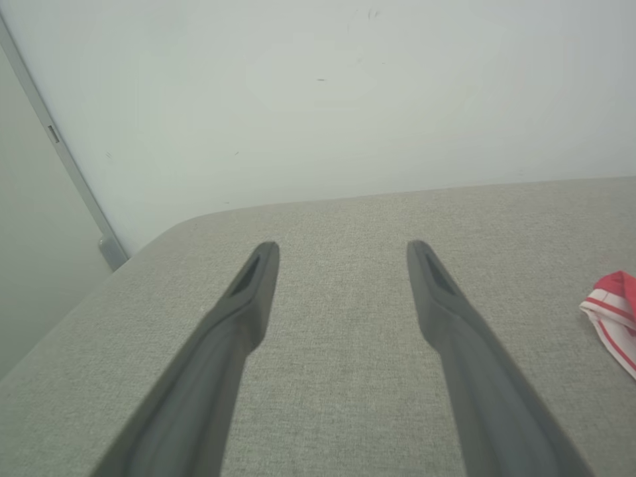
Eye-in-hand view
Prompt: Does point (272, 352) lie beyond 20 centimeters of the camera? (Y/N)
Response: Y

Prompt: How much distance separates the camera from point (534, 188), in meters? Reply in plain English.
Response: The range from the camera to point (534, 188) is 0.41 meters.

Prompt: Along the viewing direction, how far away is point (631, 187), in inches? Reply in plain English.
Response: In this image, the depth of point (631, 187) is roughly 14 inches.

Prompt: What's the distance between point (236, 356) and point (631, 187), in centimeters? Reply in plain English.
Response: The straight-line distance between point (236, 356) and point (631, 187) is 51 centimeters.

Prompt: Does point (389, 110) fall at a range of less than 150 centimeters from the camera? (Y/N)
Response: Y

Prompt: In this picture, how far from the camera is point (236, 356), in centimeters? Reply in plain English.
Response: The depth of point (236, 356) is 8 centimeters.

